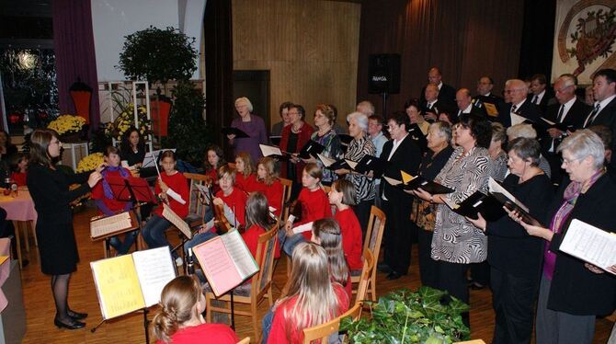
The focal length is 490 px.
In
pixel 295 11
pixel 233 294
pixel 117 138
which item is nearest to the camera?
pixel 233 294

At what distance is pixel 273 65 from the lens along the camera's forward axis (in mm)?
10062

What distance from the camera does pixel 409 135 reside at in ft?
14.7

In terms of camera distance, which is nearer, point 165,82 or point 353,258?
point 353,258

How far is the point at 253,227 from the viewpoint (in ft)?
11.6

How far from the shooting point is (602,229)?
7.97ft

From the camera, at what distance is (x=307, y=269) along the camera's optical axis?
2283 mm

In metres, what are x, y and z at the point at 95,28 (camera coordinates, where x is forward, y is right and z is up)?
(7.94, -3.46, 2.33)

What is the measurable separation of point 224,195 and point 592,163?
300cm

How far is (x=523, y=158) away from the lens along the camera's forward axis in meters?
2.84

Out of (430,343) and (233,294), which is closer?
(430,343)

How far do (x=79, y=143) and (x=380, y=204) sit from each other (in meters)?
5.00

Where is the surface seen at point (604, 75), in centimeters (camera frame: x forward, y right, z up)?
(473, 288, 93)

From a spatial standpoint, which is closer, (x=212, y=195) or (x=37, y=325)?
(x=37, y=325)

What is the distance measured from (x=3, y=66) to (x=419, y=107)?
23.5 feet

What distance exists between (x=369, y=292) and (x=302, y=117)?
8.07ft

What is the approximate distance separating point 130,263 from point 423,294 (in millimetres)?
1556

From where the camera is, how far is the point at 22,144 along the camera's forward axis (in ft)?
25.3

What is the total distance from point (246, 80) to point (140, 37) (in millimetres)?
3073

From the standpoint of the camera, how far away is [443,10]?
8.95m

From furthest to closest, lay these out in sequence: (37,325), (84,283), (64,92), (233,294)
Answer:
(64,92), (84,283), (37,325), (233,294)

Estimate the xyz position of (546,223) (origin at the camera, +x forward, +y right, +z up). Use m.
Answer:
(2.75, 1.35, -0.29)

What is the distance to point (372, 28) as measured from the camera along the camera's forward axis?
1055cm
